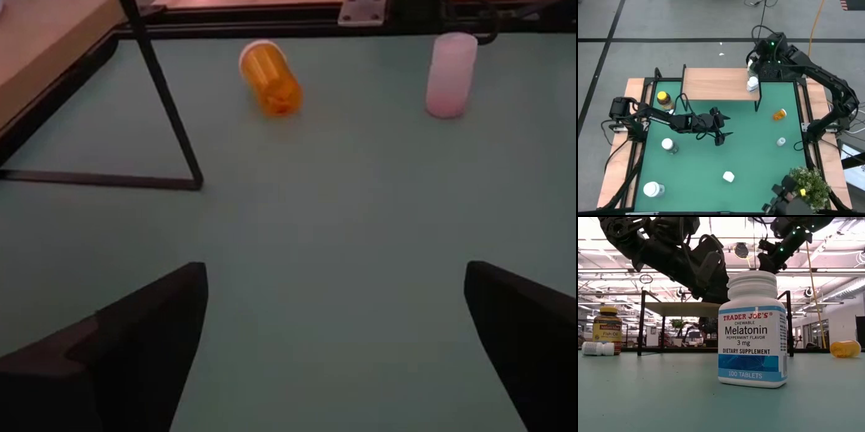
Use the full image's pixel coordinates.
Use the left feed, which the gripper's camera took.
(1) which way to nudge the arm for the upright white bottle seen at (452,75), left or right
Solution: right
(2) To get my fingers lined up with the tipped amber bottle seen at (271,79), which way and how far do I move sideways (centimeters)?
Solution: left 3.8 centimeters
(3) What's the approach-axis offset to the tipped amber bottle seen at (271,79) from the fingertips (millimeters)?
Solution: 273 millimeters
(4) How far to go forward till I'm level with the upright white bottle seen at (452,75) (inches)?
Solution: 9.2 inches
